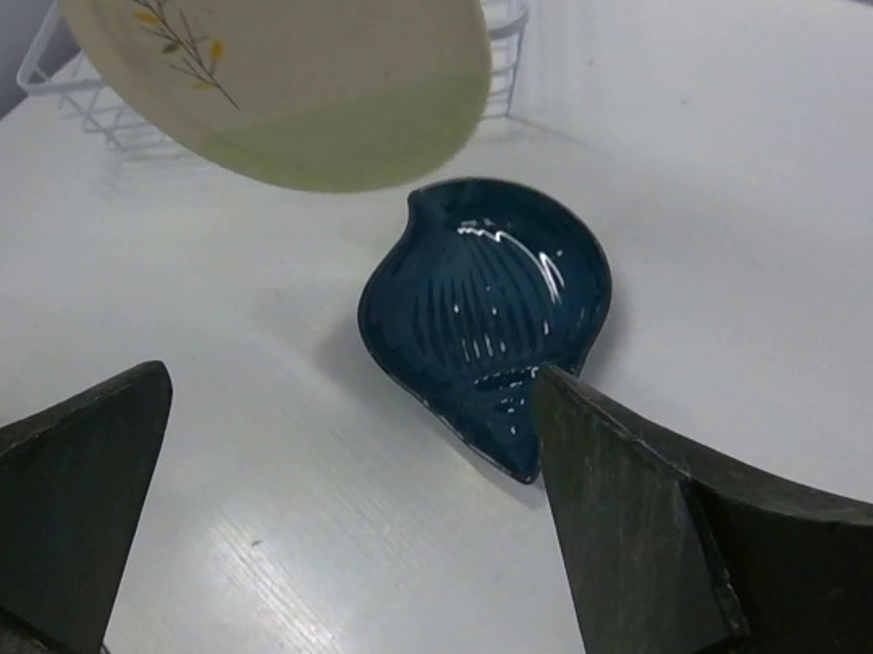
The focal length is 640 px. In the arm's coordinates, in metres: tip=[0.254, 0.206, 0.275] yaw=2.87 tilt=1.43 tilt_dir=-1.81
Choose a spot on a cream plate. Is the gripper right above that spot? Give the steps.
Cream plate: at (312, 54)
Where the gripper would land: (478, 558)
Error right in the picture ≈ -0.033 m
Error up in the picture ≈ 0.180 m
Picture right, in the arm's axes = (cos(yaw), sin(yaw)) = (cos(2.87), sin(2.87)) = (-0.963, 0.268)
Picture up, in the arm's axes = (-sin(yaw), cos(yaw)) = (-0.268, -0.963)
Move = error right × picture right + error up × picture up = -0.033 × (-0.963, 0.268) + 0.180 × (-0.268, -0.963) = (-0.016, -0.182) m
New position = tip + move = (0.254, 0.206) + (-0.016, -0.182) = (0.238, 0.024) m
Distance to move = √((-0.016)² + (-0.182)²) = 0.183 m
Lined up (within 0.02 m)? 0.183 ≥ 0.02, so no
